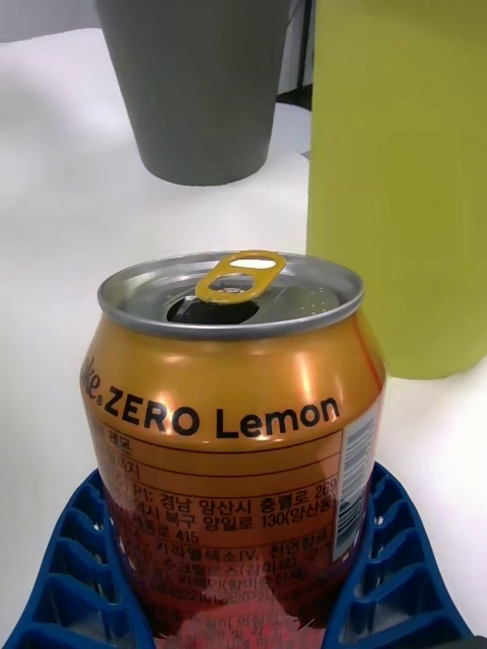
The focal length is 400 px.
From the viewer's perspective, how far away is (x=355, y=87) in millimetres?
171

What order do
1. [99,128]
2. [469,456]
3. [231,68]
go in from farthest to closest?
1. [99,128]
2. [231,68]
3. [469,456]

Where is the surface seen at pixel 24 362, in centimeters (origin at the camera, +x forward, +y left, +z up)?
(30.4, 16.5, -2.7)

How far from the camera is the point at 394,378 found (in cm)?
29.7

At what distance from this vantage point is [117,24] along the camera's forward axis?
1.120 feet

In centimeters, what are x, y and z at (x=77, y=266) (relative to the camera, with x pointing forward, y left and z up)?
(37.7, 15.3, 5.8)

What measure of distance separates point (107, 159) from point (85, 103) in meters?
0.189

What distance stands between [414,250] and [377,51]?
0.094 meters

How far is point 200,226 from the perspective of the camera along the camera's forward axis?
0.415m

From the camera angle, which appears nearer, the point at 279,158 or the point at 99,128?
the point at 279,158

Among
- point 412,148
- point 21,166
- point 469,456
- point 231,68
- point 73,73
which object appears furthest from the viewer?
point 73,73

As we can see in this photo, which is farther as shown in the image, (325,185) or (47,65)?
(47,65)

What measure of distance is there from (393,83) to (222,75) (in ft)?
0.853

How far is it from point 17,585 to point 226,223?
13.31 inches

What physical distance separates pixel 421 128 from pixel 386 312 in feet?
0.383

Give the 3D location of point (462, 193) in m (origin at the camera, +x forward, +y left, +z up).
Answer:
(0.172, -0.097, 0.059)

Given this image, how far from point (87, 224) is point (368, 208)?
1.030 feet

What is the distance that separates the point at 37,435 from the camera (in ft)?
0.878

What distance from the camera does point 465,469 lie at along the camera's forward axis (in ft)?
0.836

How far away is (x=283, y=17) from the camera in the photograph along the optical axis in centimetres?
36.0

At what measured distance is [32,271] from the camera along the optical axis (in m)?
0.370

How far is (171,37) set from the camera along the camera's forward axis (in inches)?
13.12

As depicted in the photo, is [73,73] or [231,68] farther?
[73,73]
